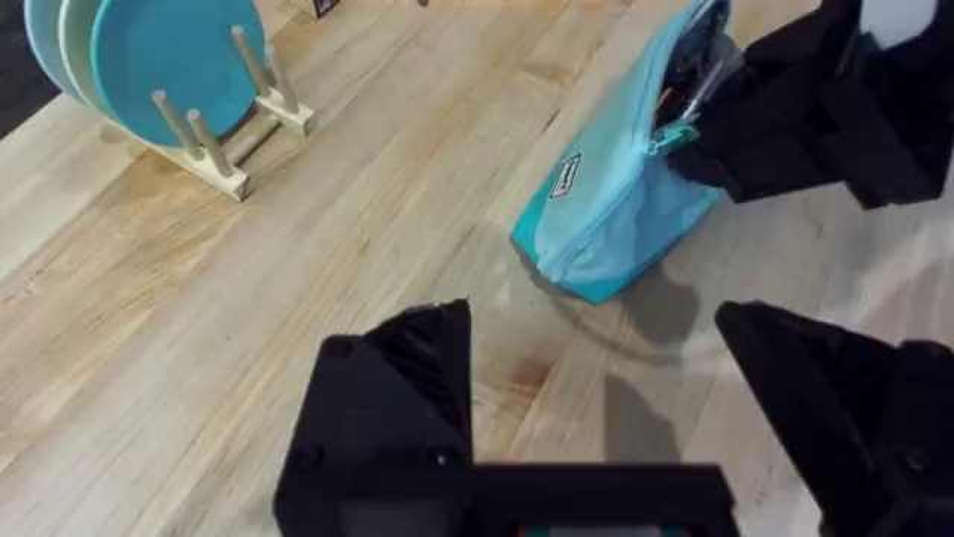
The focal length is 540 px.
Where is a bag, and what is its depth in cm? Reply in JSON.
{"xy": [614, 208], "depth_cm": 29.9}
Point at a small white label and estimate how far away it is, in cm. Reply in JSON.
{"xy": [568, 169], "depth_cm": 34.8}
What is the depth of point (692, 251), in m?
0.379
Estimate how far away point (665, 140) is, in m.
0.294
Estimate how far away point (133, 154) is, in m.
0.381
